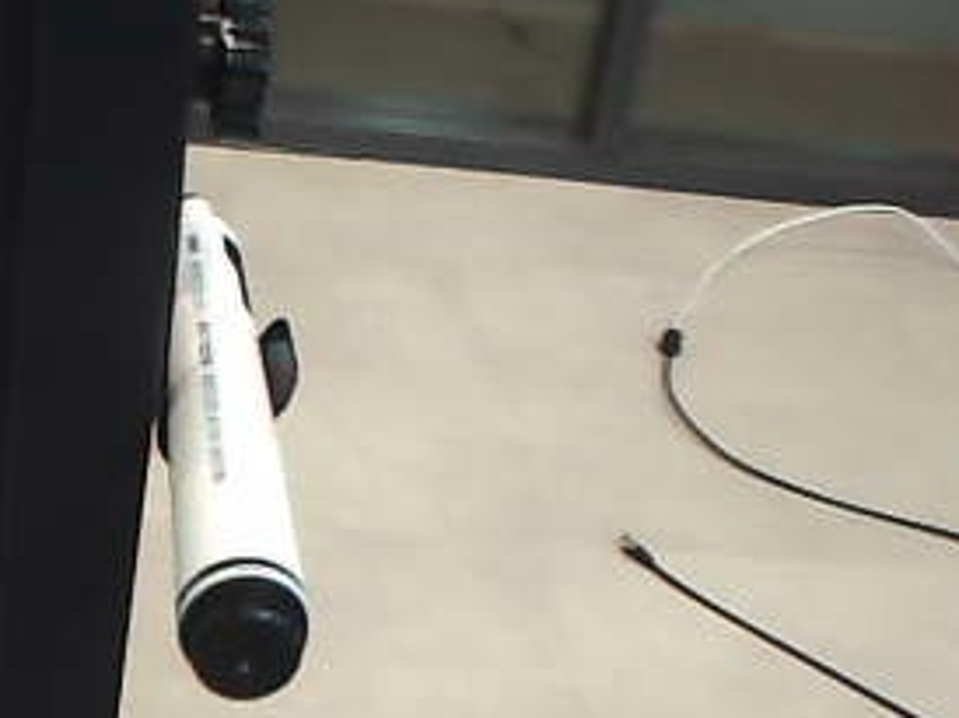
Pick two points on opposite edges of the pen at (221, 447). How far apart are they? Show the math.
Physical size ≈ 1.6 cm
Opposite edges: (162, 452), (277, 444)
Size in pixels = sqrt((277 - 162)^2 + (452 - 444)^2) = 115 px
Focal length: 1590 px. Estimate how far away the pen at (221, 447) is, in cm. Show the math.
Depth = focal length * physical size / size in pixels = 1590 * 1.6 / 115 = 22.1 cm
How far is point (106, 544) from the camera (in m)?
0.23
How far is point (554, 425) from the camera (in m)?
1.78
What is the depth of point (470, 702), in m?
1.37
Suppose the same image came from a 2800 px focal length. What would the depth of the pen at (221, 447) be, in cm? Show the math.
Depth = focal length * physical size / size in pixels = 2800 * 1.6 / 115 = 39.0 cm
